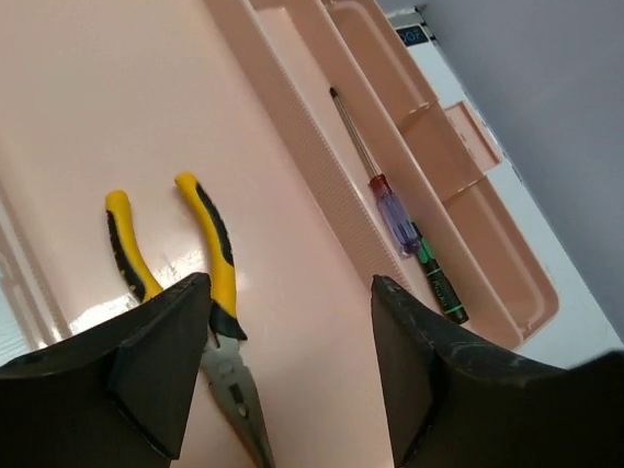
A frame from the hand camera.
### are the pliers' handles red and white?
no, they're yellow and black

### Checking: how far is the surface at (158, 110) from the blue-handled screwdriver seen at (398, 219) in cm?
21.4

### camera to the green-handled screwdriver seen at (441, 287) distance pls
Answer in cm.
37.0

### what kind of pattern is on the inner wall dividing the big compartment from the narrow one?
fine parallel ridges

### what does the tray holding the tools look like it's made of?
it looks like it's made of smooth molded plastic.

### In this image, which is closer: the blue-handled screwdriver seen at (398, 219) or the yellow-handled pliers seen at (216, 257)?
yellow-handled pliers

